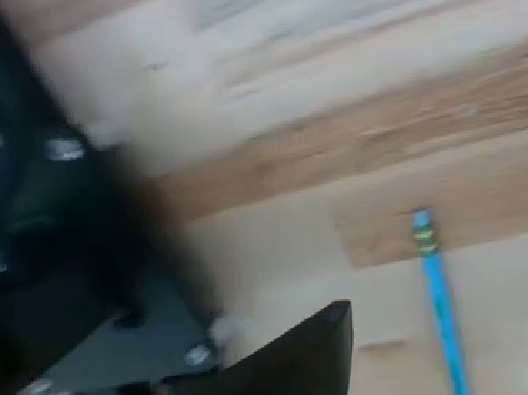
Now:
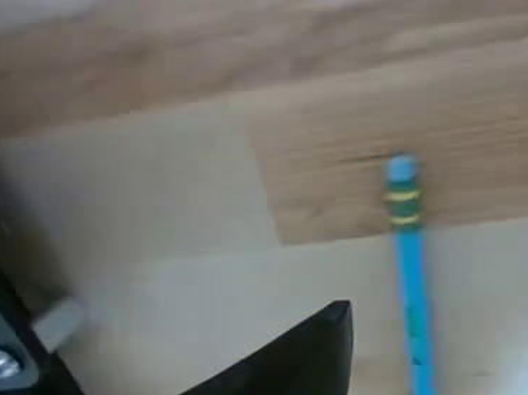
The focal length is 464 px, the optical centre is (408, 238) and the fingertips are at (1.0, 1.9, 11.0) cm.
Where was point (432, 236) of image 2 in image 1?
[445, 256]
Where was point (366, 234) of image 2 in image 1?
[404, 258]
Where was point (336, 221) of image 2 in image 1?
[385, 252]
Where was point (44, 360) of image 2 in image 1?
[218, 352]
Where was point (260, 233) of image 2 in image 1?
[338, 263]
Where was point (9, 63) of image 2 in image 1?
[190, 182]
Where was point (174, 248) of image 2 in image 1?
[287, 277]
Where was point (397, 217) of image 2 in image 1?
[423, 247]
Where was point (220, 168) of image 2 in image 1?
[312, 227]
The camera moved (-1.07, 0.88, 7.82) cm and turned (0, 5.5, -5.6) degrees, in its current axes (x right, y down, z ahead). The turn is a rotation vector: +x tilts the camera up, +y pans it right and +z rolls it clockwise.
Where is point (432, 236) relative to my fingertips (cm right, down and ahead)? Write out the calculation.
In image 1: (445, 256)
Lens distortion: small
Corrected for the turn = (445, 256) rotated by (0, -5.5, 5.6) degrees = (399, 257)
Shift in x = 399 - 432 = -33 px
Pixels from centre = 399 - 408 = -9 px
Depth = (focal length * move right - pixels from centre * move ahead) / shift = (464 * (-1.07) - (-9) * 7.82) / (-33) = (-496.48 - (-70.38)) / (-33) = -426.1 / (-33) = 12.9 cm
Right of the camera = (x - centre x) * depth / focal length = (432 - 408) * 12.9 / 464 = 0.7 cm
Down from the camera = (y - centre y) * depth / focal length = (236 - 238) * 12.9 / 464 = -0.1 cm
Offset = (right, down, depth) - fingertips = (0.7, -0.1, 12.9) - (1.0, 1.9, 11.0) = (-0.3, -2.0, 1.9) cm
Would closing now pinch that exact spot? no
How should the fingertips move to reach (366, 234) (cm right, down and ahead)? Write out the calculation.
In image 1: (404, 258)
Lens distortion: small
Corrected for the turn = (404, 258) rotated by (0, -5.5, 5.6) degrees = (357, 255)
Shift in y = 255 - 234 = 21 px
Pixels from centre = 255 - 238 = 17 px
Depth = (focal length * move down - pixels from centre * move ahead) / shift = (464 * 0.88 - 17 * 7.82) / 21 = (408.32 - 132.94) / 21 = 275.38 / 21 = 13.1 cm
Right of the camera = (x - centre x) * depth / focal length = (366 - 408) * 13.1 / 464 = -1.2 cm
Down from the camera = (y - centre y) * depth / focal length = (234 - 238) * 13.1 / 464 = -0.1 cm
Offset = (right, down, depth) - fingertips = (-1.2, -0.1, 13.1) - (1.0, 1.9, 11.0) = (-2.2, -2.0, 2.1) cm
Would closing now pinch that exact spot? no
